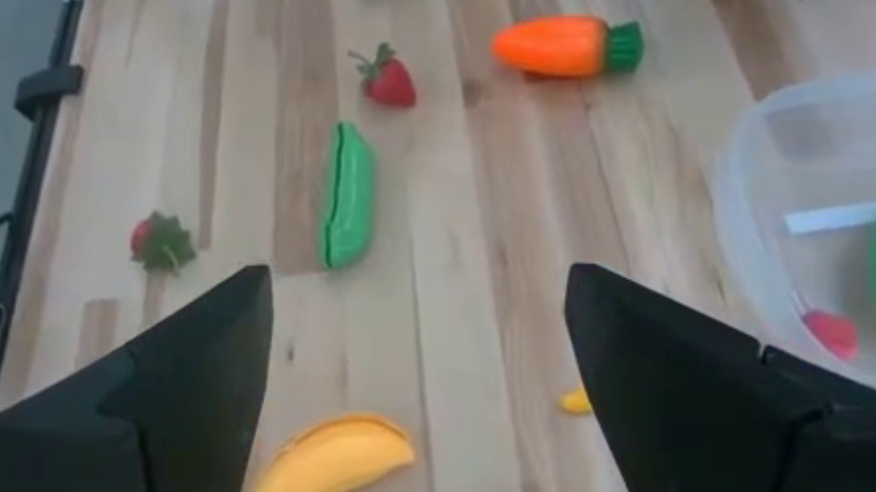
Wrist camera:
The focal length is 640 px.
With x counting up from the image's left edge, would assigning the yellow banana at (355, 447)'s x to the carrot by mistake give an x that is too small or too large?
too small
If the arm must grab whichever item is horizontally nearer the right edge of the image, which does it take, the yellow banana or the carrot?
the carrot
